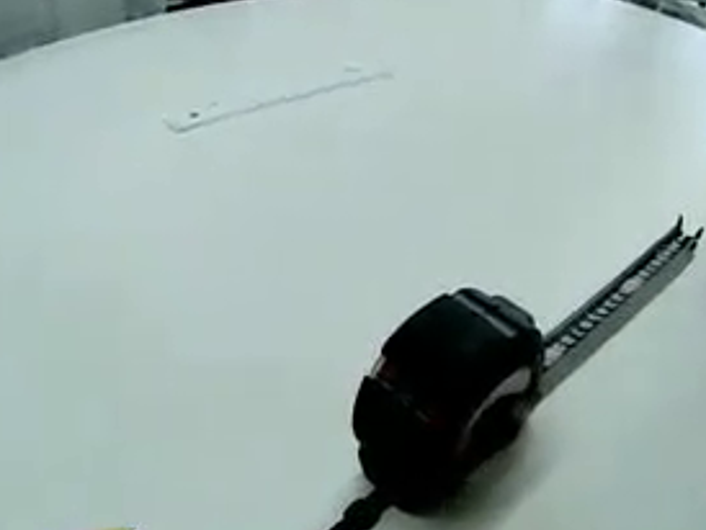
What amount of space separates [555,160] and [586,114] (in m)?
0.165

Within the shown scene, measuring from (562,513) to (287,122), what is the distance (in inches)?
17.51

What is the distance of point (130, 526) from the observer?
21.2cm

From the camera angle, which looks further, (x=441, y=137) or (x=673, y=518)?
(x=441, y=137)

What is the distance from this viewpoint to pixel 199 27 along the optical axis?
0.879m

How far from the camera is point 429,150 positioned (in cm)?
49.9

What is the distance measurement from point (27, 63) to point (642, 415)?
986 millimetres

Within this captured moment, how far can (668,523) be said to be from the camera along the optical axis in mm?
205

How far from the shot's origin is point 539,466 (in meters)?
0.238

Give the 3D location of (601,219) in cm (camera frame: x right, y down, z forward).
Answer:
(20.1, -3.8, 41.2)

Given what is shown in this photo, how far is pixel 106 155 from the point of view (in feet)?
1.585

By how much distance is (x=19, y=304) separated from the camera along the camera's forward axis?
1.053 ft

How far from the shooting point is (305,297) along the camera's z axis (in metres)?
0.334

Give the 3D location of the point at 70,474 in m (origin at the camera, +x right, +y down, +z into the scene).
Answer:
(-0.144, 0.100, 0.230)

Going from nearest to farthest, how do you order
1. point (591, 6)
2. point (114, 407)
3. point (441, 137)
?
point (114, 407) < point (441, 137) < point (591, 6)

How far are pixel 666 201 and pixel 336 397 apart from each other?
1.196 ft

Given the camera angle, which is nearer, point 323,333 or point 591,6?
point 323,333

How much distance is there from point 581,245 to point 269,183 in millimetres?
251

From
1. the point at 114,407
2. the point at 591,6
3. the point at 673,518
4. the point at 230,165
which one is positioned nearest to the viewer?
the point at 673,518

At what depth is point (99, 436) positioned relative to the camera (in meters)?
0.249

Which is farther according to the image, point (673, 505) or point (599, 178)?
point (599, 178)

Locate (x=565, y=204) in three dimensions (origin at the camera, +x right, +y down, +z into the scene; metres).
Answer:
(0.176, -0.051, 0.430)

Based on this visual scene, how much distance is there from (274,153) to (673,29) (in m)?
1.400
